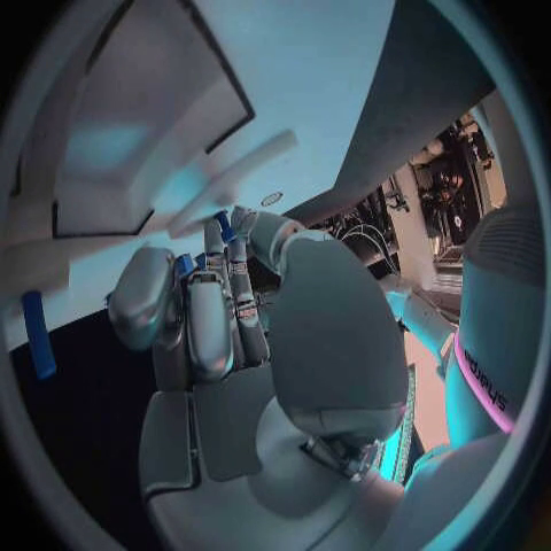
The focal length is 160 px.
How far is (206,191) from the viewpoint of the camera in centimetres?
9.0

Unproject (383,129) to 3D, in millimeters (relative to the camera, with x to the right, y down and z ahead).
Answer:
(108, -113, 101)

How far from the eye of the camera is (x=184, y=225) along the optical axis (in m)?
0.10

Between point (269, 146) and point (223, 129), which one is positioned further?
point (269, 146)

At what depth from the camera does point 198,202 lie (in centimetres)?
9.3

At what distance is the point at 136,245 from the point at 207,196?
6.8 cm

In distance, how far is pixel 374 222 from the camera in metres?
0.53

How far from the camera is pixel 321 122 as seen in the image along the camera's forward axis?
74 millimetres

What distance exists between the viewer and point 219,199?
98 millimetres

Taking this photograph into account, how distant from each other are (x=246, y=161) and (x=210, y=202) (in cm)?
3.3

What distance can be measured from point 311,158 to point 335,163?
0.04m

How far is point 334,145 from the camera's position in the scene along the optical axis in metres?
0.10

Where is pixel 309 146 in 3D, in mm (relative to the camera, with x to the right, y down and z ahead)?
(26, -73, 94)

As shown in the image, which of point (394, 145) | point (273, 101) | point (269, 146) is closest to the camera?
point (273, 101)

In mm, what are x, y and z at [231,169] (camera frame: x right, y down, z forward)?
(-24, -51, 84)

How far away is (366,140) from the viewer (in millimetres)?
117

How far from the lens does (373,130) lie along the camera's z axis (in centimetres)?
10.1

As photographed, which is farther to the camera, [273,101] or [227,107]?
[273,101]

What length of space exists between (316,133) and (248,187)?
2.18 inches

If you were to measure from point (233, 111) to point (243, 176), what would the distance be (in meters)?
0.06

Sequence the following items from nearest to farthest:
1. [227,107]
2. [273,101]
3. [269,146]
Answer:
1. [227,107]
2. [273,101]
3. [269,146]

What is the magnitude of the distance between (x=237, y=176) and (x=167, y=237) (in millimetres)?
75

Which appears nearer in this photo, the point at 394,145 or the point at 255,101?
the point at 255,101
